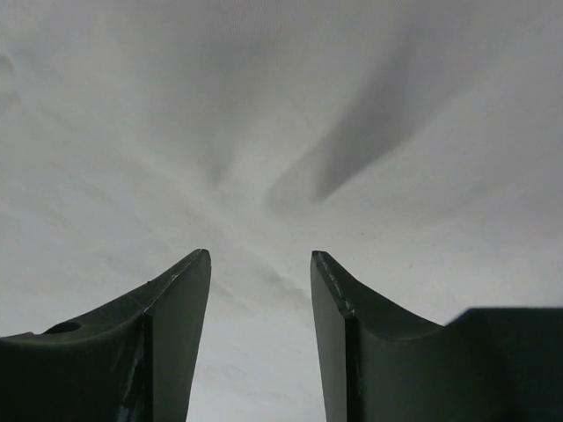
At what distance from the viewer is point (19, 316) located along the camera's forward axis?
243 mm

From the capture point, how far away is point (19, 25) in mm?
132

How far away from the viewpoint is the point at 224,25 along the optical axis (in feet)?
0.421

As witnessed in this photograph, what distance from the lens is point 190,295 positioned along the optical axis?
0.114 m

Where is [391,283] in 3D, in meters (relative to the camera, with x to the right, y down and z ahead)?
(0.057, 0.038, 0.200)

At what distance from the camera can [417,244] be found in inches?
7.20

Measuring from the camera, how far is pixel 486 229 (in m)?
0.174

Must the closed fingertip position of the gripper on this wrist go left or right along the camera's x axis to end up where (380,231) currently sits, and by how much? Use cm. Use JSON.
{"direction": "right", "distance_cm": 5.4}

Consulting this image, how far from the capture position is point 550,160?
0.151 m

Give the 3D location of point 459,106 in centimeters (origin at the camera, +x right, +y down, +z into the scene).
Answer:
(6.5, -3.8, 14.0)

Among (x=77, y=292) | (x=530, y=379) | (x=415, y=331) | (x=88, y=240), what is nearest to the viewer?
(x=530, y=379)

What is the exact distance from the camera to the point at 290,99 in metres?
0.143

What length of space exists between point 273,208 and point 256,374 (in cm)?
14.7

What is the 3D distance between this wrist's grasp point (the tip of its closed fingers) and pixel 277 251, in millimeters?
42

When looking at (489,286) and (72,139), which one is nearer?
(72,139)

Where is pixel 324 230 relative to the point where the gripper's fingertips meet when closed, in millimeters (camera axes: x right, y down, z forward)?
(28, -9, 32)

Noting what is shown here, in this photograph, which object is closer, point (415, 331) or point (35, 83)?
point (415, 331)

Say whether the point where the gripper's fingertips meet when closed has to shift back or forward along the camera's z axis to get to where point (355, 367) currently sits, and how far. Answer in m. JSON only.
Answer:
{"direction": "back", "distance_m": 0.084}

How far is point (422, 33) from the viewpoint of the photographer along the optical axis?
0.126 meters

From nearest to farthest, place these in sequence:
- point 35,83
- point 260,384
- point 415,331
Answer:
point 415,331, point 35,83, point 260,384

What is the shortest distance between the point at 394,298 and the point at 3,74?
0.675 ft

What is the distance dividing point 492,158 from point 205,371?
0.225m

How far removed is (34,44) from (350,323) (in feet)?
0.476

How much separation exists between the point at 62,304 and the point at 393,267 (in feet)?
0.649

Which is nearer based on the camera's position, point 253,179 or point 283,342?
point 253,179

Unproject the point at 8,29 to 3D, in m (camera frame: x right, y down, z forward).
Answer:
(-0.097, -0.065, 0.133)

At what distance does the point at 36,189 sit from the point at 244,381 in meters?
0.187
